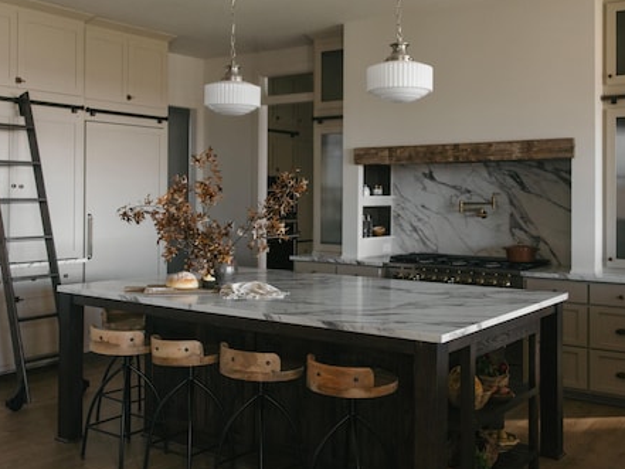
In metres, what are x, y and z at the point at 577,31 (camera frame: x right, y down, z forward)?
(1.84, -1.41, 4.94)

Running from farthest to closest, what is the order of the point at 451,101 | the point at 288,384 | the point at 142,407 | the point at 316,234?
the point at 316,234 > the point at 451,101 > the point at 142,407 > the point at 288,384

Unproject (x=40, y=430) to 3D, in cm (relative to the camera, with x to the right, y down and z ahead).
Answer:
(-162, 116, 436)

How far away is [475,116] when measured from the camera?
542 cm

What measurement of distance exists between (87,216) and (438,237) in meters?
2.97

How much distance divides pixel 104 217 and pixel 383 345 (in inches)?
157

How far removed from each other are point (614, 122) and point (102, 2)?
387 cm

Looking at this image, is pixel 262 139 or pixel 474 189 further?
pixel 262 139

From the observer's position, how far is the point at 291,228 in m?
8.08

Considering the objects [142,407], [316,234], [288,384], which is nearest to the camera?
[288,384]

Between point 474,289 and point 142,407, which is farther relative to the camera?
point 142,407

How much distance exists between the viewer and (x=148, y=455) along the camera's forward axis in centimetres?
363

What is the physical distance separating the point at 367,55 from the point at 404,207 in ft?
4.49

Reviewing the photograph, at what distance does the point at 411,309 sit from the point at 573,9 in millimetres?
2924

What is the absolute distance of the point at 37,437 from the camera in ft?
13.9

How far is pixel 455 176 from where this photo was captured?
607 cm

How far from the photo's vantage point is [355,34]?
596cm

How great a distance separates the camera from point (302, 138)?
27.3ft

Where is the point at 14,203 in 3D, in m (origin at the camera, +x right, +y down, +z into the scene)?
(-2.24, -0.24, 5.51)

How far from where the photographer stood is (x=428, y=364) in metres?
2.70

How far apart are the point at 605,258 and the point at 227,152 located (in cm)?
395

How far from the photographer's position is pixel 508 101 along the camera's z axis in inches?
207

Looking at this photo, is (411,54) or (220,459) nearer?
(220,459)
